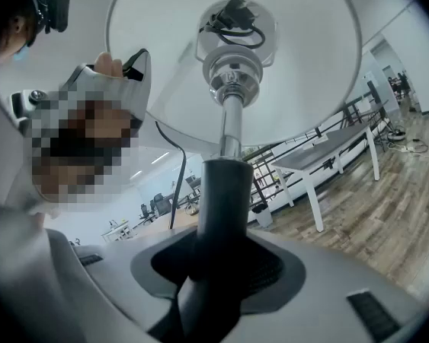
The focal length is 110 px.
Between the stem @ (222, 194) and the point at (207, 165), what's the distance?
2.1 centimetres
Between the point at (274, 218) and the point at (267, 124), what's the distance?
185.2 centimetres
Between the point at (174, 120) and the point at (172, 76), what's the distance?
5.9 centimetres
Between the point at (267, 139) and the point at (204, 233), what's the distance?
14.1 centimetres
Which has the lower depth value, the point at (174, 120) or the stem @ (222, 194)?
the stem @ (222, 194)
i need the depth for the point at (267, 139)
14.7 centimetres
